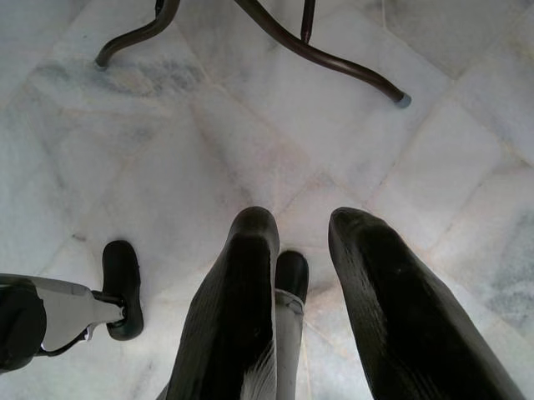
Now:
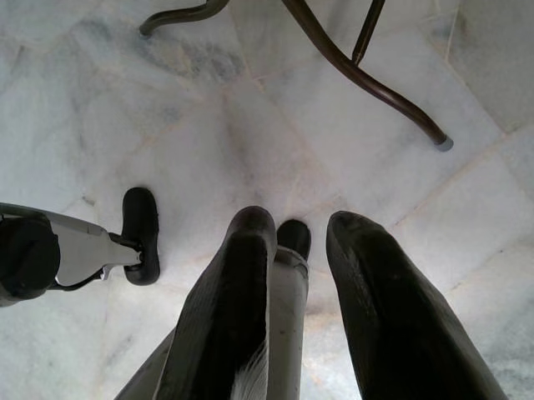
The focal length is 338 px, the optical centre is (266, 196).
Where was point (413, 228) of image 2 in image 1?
[396, 184]
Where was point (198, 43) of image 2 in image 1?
[155, 63]
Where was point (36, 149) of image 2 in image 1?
[15, 200]
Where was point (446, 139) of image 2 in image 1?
[404, 96]
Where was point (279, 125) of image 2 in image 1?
[249, 120]
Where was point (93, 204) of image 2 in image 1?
[84, 240]
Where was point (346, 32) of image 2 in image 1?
[290, 22]
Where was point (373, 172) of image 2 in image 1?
[346, 141]
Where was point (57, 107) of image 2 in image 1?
[28, 154]
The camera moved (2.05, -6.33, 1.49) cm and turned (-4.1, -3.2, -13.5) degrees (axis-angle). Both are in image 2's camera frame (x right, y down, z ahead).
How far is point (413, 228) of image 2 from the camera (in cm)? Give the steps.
Same point in image 1: (396, 184)
Lens distortion: small
Corrected for the turn = (396, 184) rotated by (4.1, 3.2, 13.5) degrees = (420, 193)
Parallax in y = 193 − 228 = -35 px
Pixels from centre = 193 − 196 = -3 px
Depth = (focal length × move down − pixels from centre × move ahead) / parallax = (338 × (-6.33) − (-3) × 1.49) / (-35) = (-2139.54 − (-4.47)) / (-35) = -2135.07 / (-35) = 61.0 cm
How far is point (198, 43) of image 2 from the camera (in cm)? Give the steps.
Same point in image 1: (155, 63)
Lens distortion: small
Corrected for the turn = (155, 63) rotated by (4.1, 3.2, 13.5) degrees = (209, 16)
Parallax in y = 16 − 43 = -27 px
Pixels from centre = 16 − 196 = -180 px
Depth = (focal length × move down − pixels from centre × move ahead) / parallax = (338 × (-6.33) − (-180) × 1.49) / (-27) = (-2139.54 − (-268.2)) / (-27) = -1871.34 / (-27) = 69.3 cm
